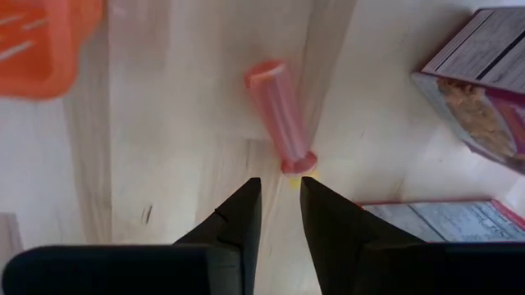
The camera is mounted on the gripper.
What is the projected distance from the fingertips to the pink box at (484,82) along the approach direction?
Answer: 1 centimeter.
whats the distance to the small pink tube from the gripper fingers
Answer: The small pink tube is 4 centimeters away.
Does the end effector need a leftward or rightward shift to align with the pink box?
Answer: Right.
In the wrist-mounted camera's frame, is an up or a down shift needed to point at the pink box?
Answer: Move up in the image.
